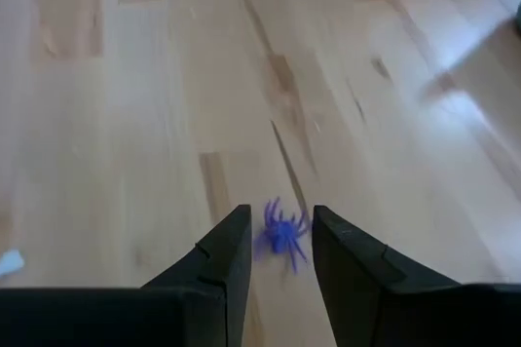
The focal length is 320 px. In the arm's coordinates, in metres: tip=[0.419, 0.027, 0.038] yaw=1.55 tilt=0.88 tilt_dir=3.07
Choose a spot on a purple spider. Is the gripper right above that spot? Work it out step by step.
Purple spider: pixel (282, 233)
Spot straight below the gripper: (276, 255)
Gap right in the picture ≈ 0.004 m
Gap up in the picture ≈ 0.010 m
Picture right, in the arm's axes = (cos(yaw), sin(yaw)) = (cos(1.55), sin(1.55)) = (0.021, 1.000)
Picture up, in the arm's axes = (-sin(yaw), cos(yaw)) = (-1.000, 0.021)
Move = gap right · picture right + gap up · picture up = 0.004 · (0.021, 1.000) + 0.010 · (-1.000, 0.021) = (-0.010, 0.004) m
Target = tip + move = (0.419, 0.027) + (-0.010, 0.004) = (0.409, 0.031) m
Distance to move = √((-0.010)² + 0.004²) = 0.011 m
Lined up (within 0.02 m)? 0.011 < 0.02, so yes
